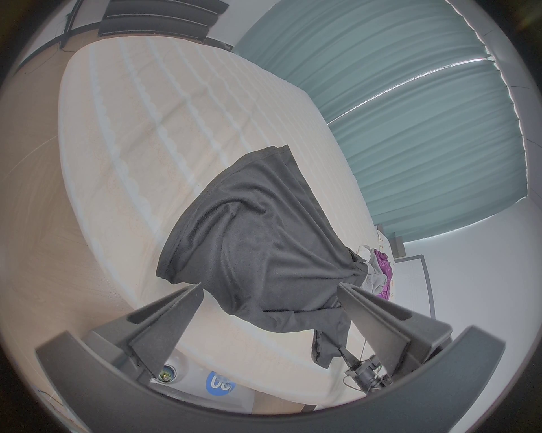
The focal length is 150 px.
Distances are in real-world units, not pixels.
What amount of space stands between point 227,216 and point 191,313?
0.14 m

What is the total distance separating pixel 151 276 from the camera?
0.418 ft

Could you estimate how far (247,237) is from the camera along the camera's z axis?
8.88 inches

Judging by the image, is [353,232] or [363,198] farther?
[363,198]

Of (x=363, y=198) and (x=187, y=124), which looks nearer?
(x=187, y=124)

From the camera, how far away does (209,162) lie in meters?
0.22

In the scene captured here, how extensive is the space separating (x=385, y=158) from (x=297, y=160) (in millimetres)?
1374

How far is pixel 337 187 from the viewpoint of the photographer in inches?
25.51

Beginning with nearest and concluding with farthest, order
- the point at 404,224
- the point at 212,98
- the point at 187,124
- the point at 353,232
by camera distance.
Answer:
1. the point at 187,124
2. the point at 212,98
3. the point at 353,232
4. the point at 404,224

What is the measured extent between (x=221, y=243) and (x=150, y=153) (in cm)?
15.9

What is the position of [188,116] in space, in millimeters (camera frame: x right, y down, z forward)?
(-144, -175, 203)

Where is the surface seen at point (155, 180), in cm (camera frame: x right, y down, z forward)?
(-14.6, -4.6, 15.4)

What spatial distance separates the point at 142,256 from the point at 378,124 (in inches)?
69.43

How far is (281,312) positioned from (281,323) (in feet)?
0.06

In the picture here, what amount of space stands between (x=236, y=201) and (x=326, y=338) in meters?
0.39

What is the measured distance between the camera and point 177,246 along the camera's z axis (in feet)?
0.50

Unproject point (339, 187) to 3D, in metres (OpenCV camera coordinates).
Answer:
(0.341, -0.143, 0.675)

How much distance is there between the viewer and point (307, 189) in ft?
1.29

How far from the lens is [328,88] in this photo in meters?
1.10

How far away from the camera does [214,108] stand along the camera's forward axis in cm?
24.9

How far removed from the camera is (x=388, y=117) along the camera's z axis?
96.6 cm

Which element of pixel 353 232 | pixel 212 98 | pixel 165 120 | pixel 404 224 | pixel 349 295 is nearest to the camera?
pixel 349 295
